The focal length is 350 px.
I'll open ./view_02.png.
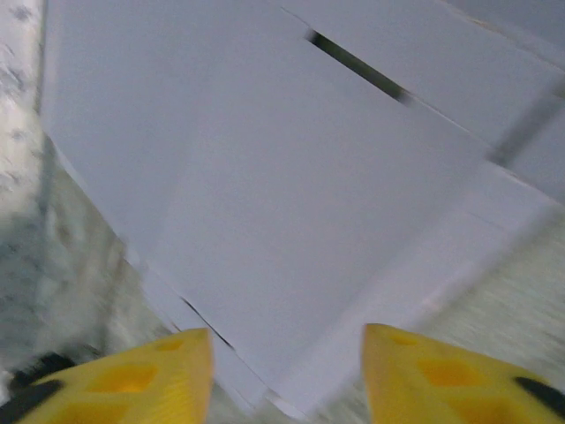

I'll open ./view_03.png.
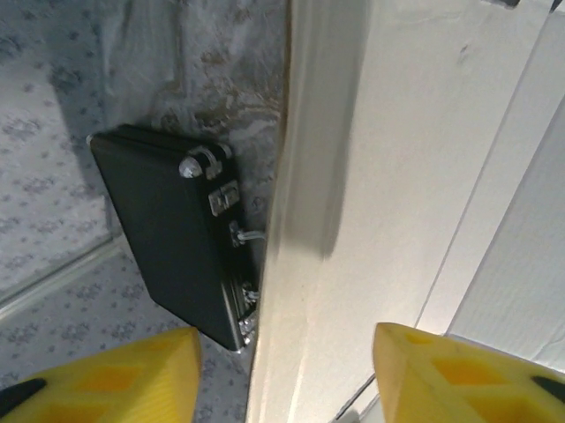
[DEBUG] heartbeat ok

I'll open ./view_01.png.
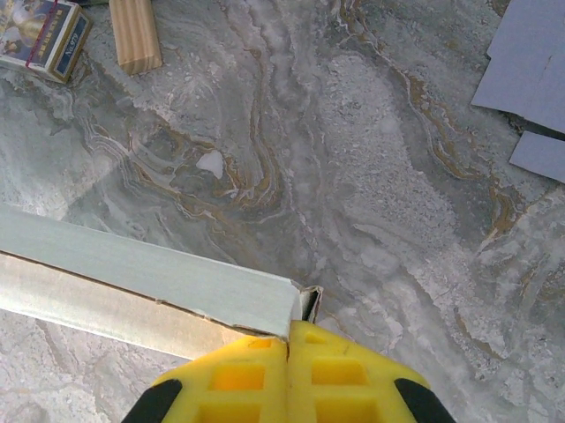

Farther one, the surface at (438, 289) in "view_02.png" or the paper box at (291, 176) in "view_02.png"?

My answer is the paper box at (291, 176) in "view_02.png".

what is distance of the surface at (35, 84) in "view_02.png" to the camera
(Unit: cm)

Its depth is about 30.6 centimetres.

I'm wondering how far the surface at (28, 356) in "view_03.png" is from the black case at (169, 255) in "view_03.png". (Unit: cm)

Straight line: 42.4 centimetres.

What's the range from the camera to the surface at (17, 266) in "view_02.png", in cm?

Approximately 45.2 centimetres.

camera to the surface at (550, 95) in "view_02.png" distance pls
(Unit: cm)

I'd estimate 11.9 centimetres.

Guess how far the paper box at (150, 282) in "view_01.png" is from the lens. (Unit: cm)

Around 9.4 centimetres.

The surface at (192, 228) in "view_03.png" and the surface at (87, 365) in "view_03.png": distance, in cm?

Close to 31.0 centimetres.

